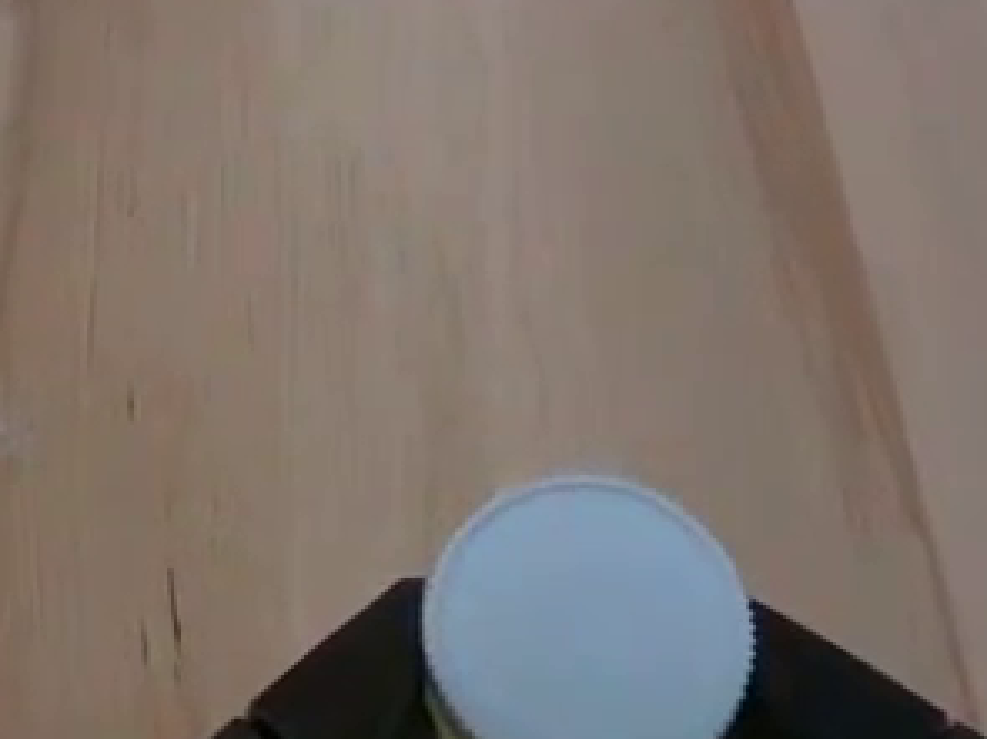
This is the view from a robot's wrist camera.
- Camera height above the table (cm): 14.6
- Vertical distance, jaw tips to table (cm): 3.8
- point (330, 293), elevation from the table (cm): 0.0
